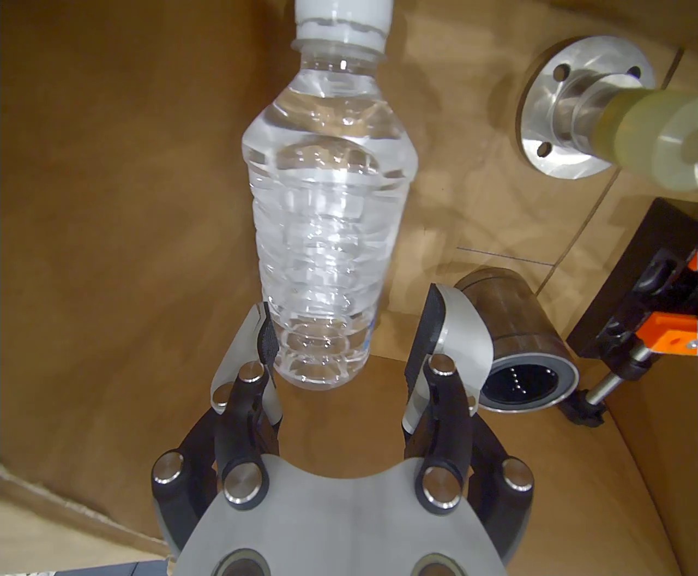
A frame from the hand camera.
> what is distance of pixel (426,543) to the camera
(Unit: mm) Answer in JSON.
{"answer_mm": 59}
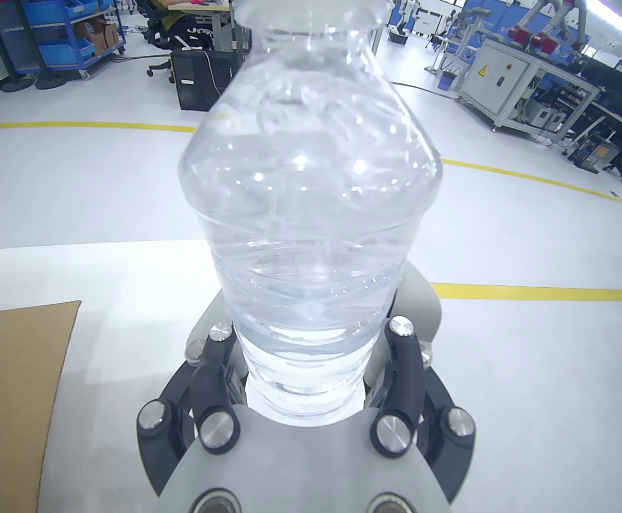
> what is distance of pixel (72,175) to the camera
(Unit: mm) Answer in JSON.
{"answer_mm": 1392}
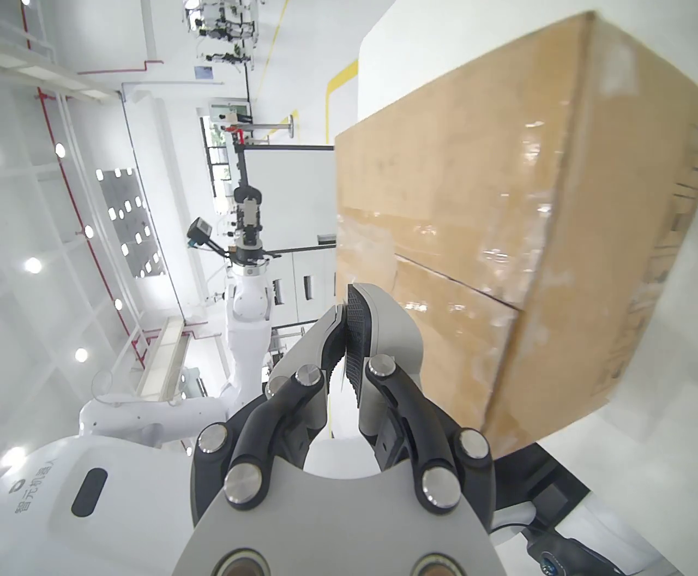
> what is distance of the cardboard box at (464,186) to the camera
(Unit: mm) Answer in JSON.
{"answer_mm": 156}
